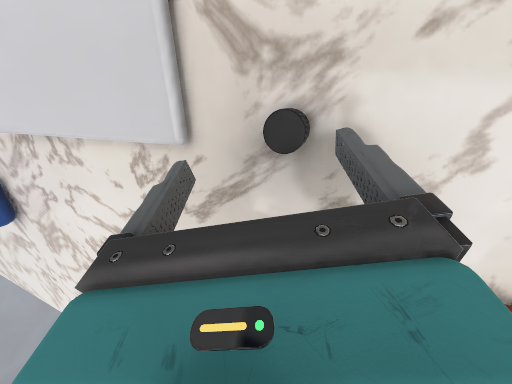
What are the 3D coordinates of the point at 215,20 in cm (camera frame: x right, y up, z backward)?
(-3.5, 15.0, -17.3)

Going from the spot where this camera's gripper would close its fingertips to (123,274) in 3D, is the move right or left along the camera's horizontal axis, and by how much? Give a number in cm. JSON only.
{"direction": "left", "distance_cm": 4.5}

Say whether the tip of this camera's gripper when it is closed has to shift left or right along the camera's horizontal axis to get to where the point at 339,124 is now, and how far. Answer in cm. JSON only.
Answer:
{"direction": "right", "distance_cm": 6.8}

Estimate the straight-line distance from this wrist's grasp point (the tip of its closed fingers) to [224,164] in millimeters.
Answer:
84

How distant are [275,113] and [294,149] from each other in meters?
0.033

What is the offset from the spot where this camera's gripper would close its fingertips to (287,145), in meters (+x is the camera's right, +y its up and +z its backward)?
(0.024, 0.012, -0.015)

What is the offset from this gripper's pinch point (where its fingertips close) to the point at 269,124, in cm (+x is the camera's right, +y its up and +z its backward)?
(0.9, 3.0, -1.4)

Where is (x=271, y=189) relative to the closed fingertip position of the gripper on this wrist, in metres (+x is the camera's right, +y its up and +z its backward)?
(0.014, -0.024, -0.064)

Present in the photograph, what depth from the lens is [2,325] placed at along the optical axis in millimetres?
1648

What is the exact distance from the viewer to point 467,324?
0.036 metres

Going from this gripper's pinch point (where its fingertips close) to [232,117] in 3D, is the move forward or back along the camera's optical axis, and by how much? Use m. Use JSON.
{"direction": "forward", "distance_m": 0.050}

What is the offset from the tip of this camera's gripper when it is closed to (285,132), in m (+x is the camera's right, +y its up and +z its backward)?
(0.022, 0.022, -0.012)

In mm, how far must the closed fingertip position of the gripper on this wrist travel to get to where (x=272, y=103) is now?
63

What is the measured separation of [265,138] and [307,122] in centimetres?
3.8

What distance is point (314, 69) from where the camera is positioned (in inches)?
6.24

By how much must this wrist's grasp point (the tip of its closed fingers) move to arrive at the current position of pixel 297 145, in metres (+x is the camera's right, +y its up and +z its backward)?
(0.032, 0.012, -0.012)

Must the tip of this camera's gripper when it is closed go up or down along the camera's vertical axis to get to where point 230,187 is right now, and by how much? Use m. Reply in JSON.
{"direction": "down", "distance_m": 0.021}

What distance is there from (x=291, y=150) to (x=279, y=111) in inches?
1.28

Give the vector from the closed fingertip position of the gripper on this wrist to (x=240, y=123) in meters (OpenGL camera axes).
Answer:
(-0.018, 0.042, -0.049)

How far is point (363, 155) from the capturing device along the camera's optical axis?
0.105 meters
